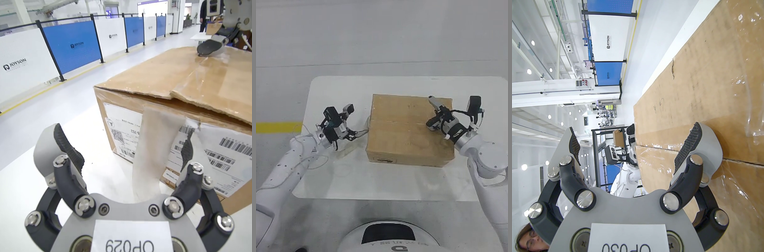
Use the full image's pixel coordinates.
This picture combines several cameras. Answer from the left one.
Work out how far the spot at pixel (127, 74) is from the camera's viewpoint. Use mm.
I'd say 203 mm.
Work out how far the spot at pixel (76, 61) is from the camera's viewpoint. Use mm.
I'd say 2902 mm.
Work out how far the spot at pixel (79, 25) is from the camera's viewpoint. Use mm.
I'd say 2652 mm.
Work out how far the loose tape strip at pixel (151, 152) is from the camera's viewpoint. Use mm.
I'd say 157 mm.
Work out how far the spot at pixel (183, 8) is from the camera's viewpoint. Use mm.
I'd say 5959 mm.
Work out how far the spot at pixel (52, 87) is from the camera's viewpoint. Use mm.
I'd say 2538 mm.
